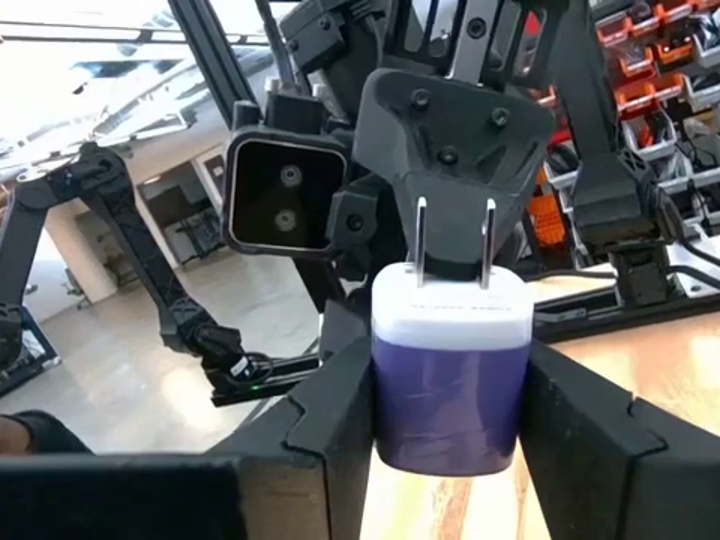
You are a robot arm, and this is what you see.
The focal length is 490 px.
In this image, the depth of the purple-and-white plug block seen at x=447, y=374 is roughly 0.3 ft.
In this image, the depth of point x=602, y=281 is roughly 1.9 ft.
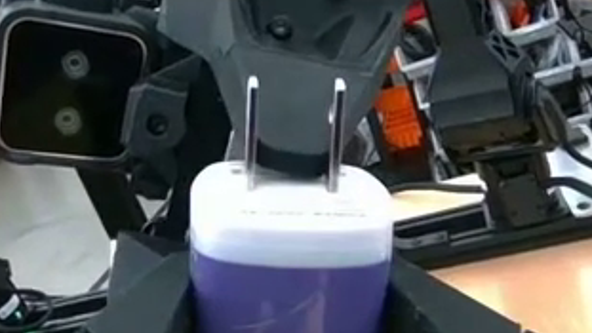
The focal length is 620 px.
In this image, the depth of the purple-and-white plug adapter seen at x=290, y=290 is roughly 0.3 ft.
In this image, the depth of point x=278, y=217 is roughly 0.3 ft.
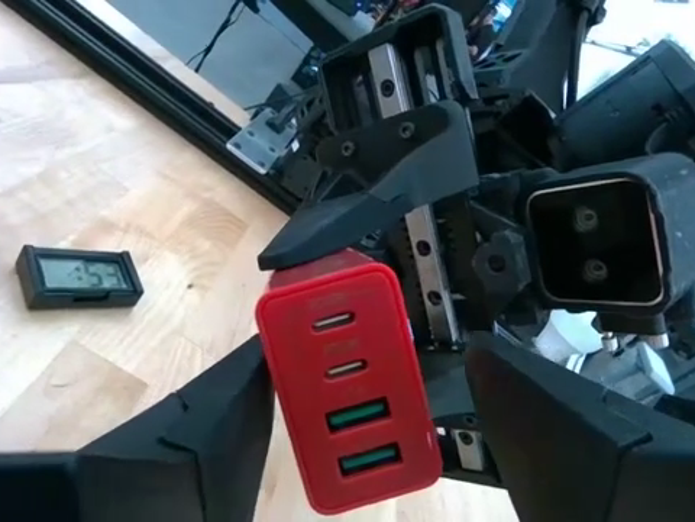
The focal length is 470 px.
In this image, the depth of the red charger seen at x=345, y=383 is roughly 0.3 ft.
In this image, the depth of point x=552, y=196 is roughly 0.6 ft.
